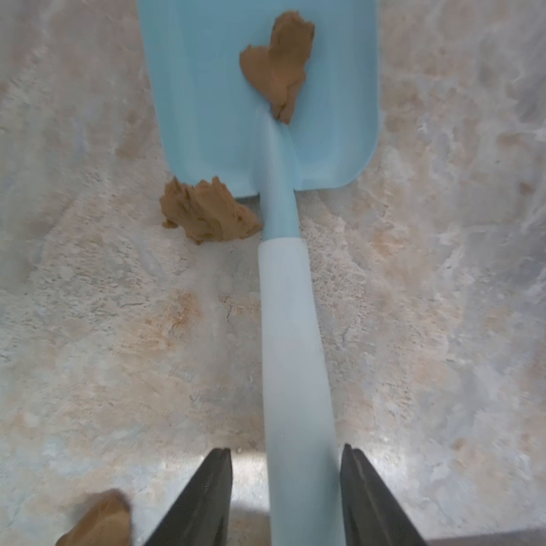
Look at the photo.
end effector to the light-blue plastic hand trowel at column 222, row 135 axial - 5.9 centimeters
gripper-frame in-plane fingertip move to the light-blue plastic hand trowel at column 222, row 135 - 2.4 centimeters to the left, 8.4 centimeters up
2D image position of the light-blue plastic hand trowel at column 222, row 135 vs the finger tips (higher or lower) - higher
